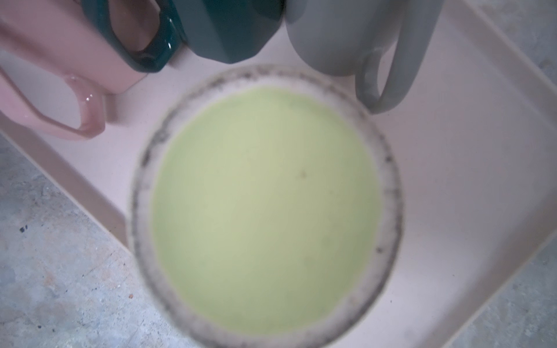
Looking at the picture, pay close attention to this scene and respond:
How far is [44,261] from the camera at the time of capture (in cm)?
15.9

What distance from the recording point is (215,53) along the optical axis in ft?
0.438

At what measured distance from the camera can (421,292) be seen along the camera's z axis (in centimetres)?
14.8

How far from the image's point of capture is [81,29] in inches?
3.92

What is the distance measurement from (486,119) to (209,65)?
0.668 ft

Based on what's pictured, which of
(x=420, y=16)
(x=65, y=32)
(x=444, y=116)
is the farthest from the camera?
(x=444, y=116)

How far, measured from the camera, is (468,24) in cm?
13.6

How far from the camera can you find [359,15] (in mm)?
91

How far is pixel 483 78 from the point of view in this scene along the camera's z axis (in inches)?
5.47

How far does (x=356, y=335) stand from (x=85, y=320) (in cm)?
22.1

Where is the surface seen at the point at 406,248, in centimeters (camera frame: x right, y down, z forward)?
(10.5, 4.3, 14.7)

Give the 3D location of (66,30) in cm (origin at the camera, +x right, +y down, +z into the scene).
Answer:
(-9.8, -7.2, 9.6)

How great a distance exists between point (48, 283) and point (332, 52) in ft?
0.888

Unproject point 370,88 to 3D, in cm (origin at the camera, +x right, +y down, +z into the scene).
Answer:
(6.5, -5.9, 12.3)

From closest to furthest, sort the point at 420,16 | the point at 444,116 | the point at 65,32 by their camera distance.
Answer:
the point at 420,16 → the point at 65,32 → the point at 444,116

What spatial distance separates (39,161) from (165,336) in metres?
0.161

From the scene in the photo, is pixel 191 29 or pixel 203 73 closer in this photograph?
pixel 191 29

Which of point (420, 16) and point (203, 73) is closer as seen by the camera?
point (420, 16)

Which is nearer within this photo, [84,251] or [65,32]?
[65,32]

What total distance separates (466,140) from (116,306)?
0.295 metres

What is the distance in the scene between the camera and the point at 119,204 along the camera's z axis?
152 millimetres

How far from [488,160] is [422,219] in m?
0.061

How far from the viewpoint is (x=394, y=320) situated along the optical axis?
15.0 cm
